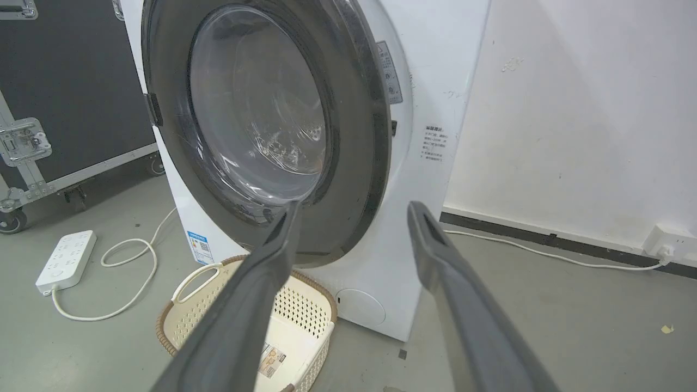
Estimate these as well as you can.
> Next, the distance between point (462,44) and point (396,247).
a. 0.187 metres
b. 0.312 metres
b
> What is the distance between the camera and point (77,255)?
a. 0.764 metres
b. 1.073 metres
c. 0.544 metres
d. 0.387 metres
a
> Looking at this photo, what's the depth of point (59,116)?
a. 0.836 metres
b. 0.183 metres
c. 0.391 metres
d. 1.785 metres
a
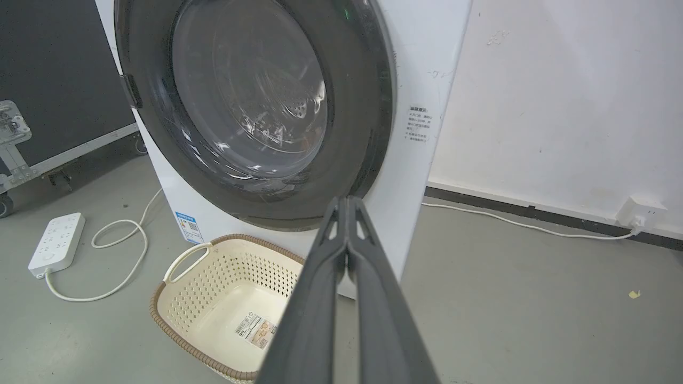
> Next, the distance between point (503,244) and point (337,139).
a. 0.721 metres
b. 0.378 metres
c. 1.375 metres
a
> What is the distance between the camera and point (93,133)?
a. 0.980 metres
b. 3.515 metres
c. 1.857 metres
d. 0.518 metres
a
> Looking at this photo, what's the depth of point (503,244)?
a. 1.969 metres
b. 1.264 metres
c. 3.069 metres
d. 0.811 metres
d
